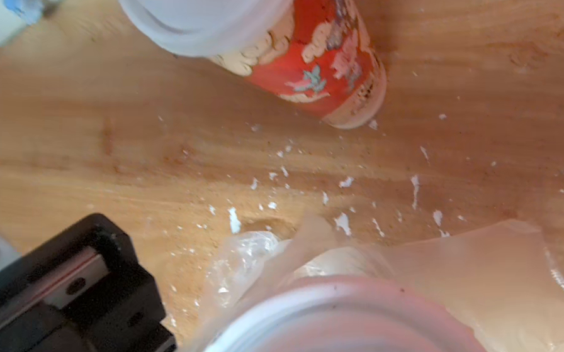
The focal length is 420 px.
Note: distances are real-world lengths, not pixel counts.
d(pixel [402, 136], pixel [140, 87]) - 26.1 cm
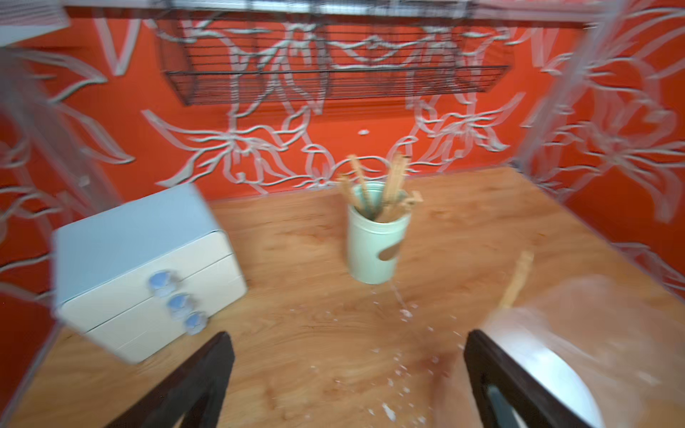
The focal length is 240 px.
d(pixel [176, 136], pixel [144, 281]) - 32.2 cm
